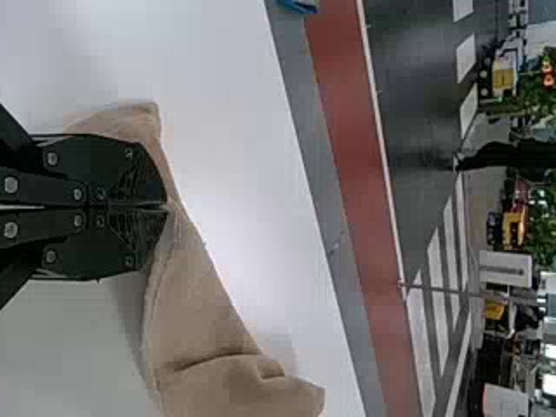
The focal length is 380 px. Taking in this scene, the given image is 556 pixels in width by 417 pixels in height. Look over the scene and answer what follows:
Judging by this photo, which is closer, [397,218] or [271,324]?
[271,324]

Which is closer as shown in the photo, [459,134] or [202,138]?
[202,138]

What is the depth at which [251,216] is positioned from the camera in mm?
559

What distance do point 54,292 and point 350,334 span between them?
8.616 ft

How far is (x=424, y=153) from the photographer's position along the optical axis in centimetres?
435.5

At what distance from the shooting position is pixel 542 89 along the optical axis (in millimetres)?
7365

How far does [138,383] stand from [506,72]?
348.19 inches

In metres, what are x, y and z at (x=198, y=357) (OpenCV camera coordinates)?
(-0.095, 0.180, 0.458)

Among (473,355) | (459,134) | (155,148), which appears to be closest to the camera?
(155,148)

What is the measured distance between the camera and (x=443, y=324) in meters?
5.365

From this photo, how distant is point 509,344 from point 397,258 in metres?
6.694

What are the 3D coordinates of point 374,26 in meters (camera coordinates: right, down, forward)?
(0.782, -1.469, 2.994)

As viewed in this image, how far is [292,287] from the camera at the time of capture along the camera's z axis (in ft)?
2.138

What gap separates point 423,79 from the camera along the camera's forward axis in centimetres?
423.4

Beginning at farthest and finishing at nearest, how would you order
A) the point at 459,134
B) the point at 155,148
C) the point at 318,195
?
1. the point at 459,134
2. the point at 318,195
3. the point at 155,148

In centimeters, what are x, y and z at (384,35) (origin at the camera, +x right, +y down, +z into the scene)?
(92.5, -149.4, 319.4)

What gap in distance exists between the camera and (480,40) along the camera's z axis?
788.1 cm

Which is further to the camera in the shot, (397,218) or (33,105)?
(397,218)

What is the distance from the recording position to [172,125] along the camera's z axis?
0.443m

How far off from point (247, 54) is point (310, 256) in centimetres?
35.8

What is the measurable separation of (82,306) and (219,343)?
170 millimetres

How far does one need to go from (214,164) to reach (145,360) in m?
0.248

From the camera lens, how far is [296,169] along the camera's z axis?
643 mm
